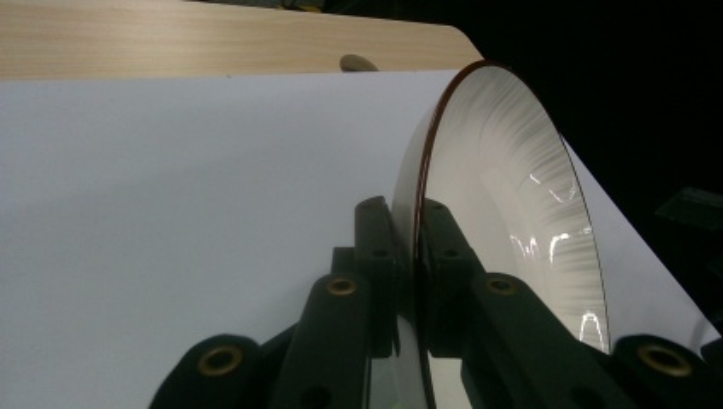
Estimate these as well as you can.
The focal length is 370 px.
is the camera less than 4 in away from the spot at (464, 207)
nope
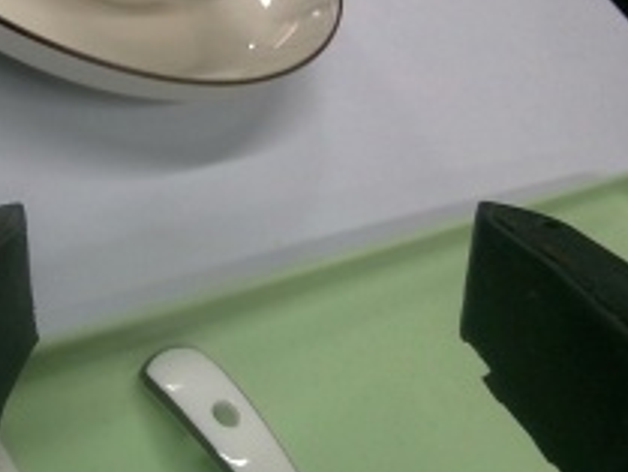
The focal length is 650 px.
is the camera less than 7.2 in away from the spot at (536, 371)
yep
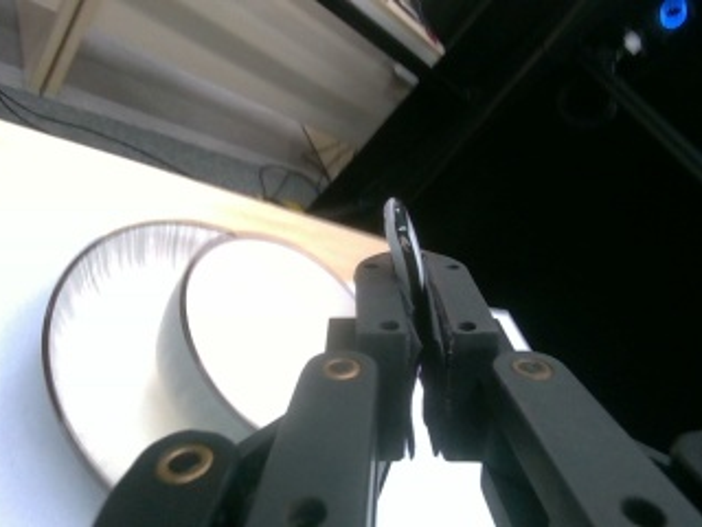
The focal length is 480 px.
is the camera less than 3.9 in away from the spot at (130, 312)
nope
